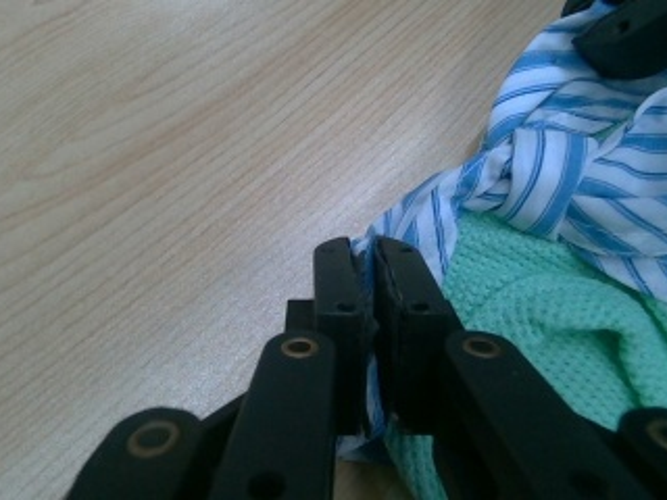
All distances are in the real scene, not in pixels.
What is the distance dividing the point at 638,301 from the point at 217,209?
3.93 inches

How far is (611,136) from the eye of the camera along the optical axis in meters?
0.093

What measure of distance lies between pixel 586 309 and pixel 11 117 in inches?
6.05

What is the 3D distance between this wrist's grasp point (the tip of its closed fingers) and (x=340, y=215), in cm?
2.0

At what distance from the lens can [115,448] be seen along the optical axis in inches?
2.11

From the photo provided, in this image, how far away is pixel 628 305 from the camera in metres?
0.093

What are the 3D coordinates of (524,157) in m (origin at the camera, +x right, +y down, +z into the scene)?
(0.038, -0.018, 0.091)

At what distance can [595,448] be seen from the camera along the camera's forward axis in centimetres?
5.1

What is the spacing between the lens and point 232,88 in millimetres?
134

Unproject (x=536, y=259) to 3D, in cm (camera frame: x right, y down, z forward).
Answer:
(4.3, 0.2, 9.7)

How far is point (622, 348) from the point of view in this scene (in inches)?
3.58

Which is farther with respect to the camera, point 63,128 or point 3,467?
point 63,128

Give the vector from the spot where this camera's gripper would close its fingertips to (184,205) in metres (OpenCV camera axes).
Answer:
(-0.046, -0.019, 0.008)

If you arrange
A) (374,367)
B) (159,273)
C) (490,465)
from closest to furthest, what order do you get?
(490,465) → (374,367) → (159,273)

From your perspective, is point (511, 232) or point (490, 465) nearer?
point (490, 465)

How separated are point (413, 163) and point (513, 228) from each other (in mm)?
41

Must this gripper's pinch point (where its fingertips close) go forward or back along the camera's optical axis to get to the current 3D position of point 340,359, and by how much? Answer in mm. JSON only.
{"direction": "back", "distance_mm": 37}

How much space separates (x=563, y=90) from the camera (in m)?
0.104

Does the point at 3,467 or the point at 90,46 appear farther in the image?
the point at 90,46

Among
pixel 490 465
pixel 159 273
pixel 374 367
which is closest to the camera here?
pixel 490 465

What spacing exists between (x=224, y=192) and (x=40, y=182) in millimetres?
50

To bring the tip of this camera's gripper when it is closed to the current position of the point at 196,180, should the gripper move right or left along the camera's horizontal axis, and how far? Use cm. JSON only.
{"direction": "left", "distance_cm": 4.3}

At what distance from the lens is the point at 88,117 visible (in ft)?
0.414

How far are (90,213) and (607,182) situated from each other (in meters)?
0.121

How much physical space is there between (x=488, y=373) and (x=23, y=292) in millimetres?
109

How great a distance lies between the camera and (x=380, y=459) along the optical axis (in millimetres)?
88

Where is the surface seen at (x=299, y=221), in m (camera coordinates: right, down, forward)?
(-0.009, -0.008, 0.122)
